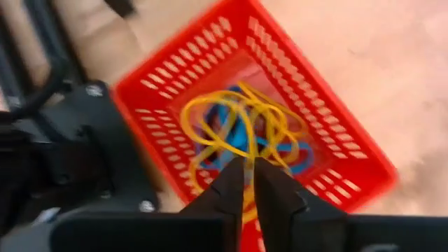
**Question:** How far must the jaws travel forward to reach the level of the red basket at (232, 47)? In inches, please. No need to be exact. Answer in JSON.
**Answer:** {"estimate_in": 4}

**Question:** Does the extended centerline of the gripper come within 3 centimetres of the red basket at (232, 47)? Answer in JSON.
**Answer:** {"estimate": false}

